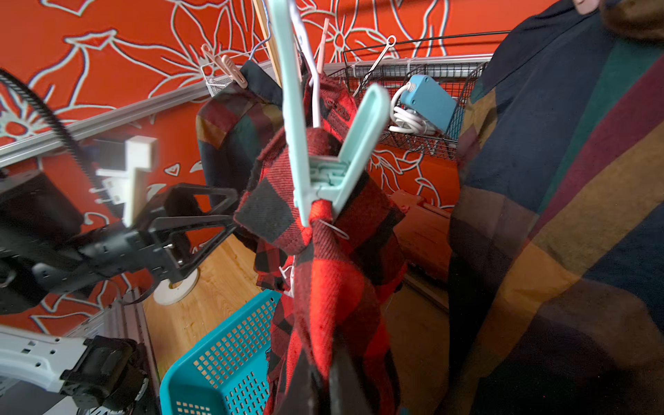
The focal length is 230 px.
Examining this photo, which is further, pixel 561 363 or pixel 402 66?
pixel 402 66

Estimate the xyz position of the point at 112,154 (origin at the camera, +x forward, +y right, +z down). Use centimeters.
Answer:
(22.6, -20.6, -4.4)

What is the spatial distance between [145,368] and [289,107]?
27.26 inches

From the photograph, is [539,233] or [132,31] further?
[132,31]

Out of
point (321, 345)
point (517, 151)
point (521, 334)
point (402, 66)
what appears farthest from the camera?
point (402, 66)

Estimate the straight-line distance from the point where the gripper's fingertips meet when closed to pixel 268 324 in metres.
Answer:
0.457

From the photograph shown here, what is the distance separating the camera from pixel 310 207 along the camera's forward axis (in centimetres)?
8.9

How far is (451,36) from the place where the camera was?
1.452 feet

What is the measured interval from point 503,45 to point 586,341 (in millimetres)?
278

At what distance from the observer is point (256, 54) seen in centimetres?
73.2

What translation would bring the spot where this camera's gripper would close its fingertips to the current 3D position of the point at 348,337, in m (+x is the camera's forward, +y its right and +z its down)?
(-0.012, 0.008, -0.006)

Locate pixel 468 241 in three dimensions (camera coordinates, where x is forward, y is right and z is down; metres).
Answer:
(0.321, 0.198, 0.050)

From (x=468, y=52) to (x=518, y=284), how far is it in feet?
1.392

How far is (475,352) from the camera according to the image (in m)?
0.236

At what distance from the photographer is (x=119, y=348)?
1.427 feet

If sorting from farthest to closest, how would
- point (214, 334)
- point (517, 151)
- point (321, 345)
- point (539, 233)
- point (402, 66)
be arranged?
point (402, 66) → point (214, 334) → point (517, 151) → point (539, 233) → point (321, 345)

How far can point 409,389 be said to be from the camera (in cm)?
40.2

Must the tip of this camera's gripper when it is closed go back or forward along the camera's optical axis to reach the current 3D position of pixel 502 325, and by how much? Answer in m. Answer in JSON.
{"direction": "forward", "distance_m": 0.116}

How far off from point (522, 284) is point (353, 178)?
205 millimetres

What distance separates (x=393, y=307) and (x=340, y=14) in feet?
2.242

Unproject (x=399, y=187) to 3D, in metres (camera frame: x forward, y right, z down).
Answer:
(0.745, 0.241, -0.044)

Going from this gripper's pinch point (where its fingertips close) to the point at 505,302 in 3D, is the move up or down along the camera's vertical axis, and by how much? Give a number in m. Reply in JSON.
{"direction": "down", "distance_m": 0.033}

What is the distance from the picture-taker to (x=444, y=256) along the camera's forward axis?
521mm

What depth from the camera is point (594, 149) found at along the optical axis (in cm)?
16.5

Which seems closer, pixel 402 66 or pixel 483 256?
pixel 483 256

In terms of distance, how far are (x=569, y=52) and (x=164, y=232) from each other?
40.2 centimetres

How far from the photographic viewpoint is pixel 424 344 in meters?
0.448
